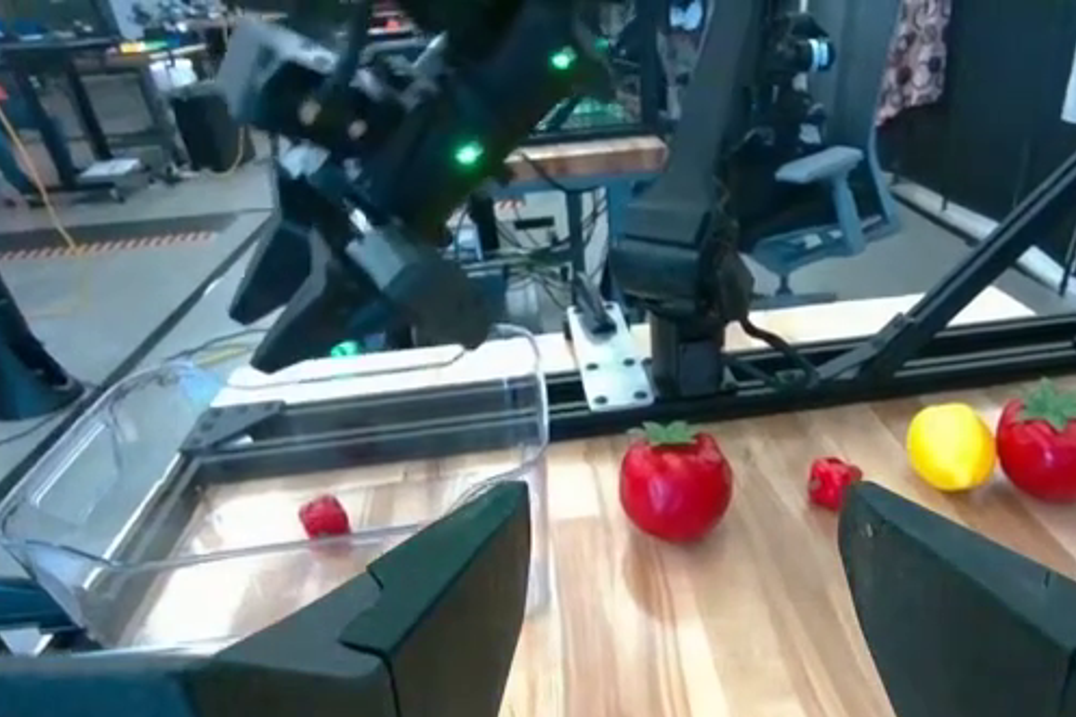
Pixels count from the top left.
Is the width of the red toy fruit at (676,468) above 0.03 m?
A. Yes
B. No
A
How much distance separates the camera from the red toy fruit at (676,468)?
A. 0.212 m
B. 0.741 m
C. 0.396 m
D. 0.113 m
C
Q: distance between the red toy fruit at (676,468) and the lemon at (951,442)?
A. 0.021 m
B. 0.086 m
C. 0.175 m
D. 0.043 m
C
